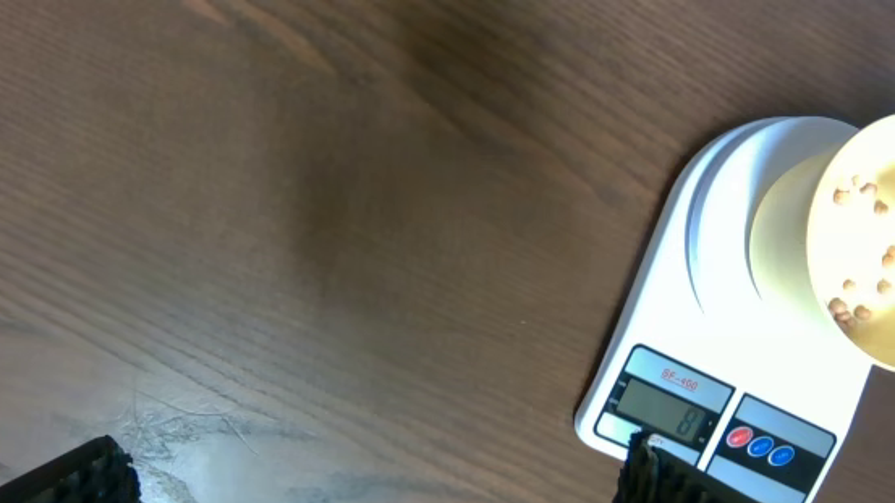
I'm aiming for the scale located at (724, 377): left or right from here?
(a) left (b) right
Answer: (b) right
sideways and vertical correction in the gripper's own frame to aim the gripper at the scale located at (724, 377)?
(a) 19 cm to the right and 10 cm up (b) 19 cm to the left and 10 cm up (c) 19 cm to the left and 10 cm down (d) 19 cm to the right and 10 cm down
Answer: (d) 19 cm to the right and 10 cm down
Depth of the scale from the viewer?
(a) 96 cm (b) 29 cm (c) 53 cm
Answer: (b) 29 cm
